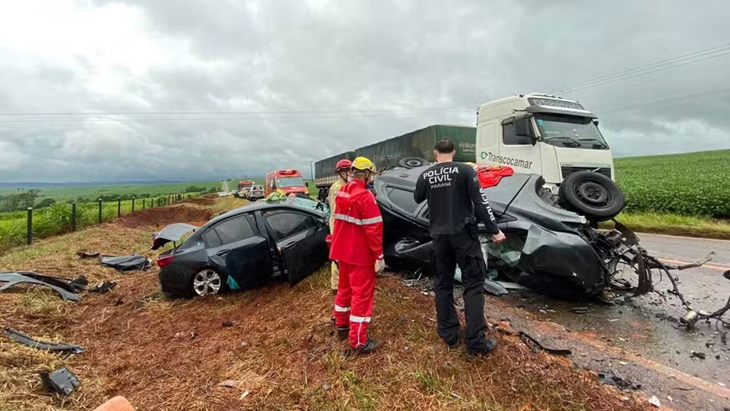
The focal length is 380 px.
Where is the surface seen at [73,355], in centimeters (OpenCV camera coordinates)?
(-294, 152, 380)

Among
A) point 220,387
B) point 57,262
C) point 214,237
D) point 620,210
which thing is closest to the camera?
point 220,387

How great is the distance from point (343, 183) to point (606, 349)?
116 inches

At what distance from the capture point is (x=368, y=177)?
127 inches

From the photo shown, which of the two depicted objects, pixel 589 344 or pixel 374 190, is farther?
pixel 374 190

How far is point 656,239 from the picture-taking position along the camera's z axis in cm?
848

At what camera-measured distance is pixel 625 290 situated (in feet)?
13.7

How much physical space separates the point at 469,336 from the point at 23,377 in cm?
351

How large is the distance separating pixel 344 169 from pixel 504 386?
2479 millimetres

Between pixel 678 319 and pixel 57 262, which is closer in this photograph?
pixel 678 319

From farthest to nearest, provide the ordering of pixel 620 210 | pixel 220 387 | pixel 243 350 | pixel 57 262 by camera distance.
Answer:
1. pixel 57 262
2. pixel 620 210
3. pixel 243 350
4. pixel 220 387

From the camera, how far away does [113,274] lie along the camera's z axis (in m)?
8.00

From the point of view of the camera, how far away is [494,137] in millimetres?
7973

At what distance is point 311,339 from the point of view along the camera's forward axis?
139 inches

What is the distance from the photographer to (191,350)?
3891 millimetres

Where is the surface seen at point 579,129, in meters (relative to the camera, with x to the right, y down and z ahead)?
(4.19, -1.48, 7.34)

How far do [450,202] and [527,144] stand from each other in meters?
4.92

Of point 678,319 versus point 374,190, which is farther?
point 374,190

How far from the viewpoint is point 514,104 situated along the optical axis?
7.66 m

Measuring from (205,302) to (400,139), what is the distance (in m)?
9.36

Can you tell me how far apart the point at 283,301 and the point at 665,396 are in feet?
12.8

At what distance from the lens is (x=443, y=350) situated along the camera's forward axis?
9.78ft

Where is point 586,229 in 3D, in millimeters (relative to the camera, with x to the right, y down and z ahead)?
(2495, 273, 4234)
